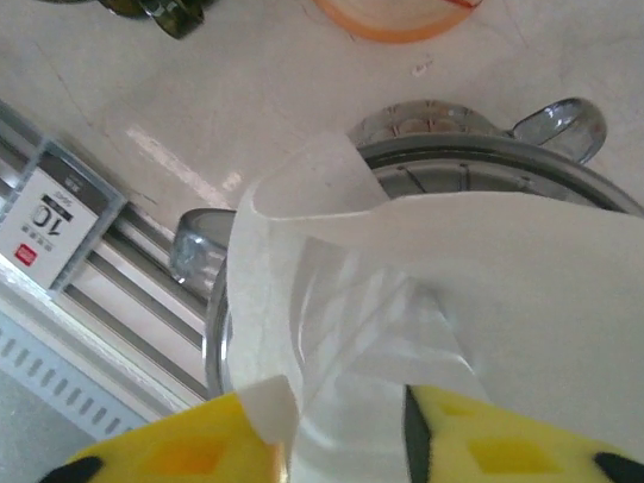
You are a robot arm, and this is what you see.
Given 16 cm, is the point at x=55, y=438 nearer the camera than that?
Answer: No.
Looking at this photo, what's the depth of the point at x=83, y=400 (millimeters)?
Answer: 330 mm.
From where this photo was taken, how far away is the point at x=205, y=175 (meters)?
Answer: 0.273 m.
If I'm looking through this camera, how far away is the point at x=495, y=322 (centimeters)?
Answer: 9.3 cm.
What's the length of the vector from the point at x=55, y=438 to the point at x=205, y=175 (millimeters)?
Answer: 228 mm.
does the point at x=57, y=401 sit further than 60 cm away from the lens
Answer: No.
